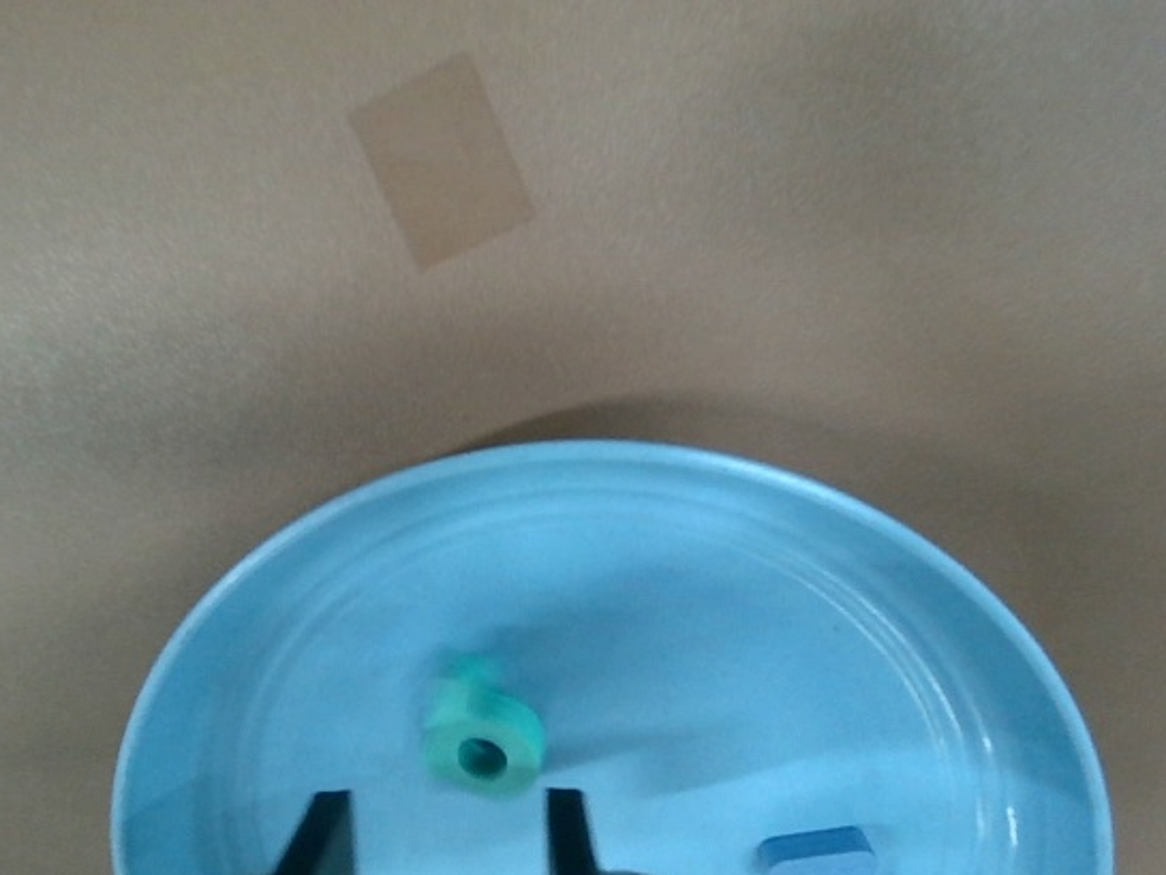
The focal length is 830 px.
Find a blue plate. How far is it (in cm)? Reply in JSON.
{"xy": [747, 662], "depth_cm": 16.8}
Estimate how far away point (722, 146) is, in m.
0.139
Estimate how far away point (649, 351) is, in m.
0.152
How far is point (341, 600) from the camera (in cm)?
16.6
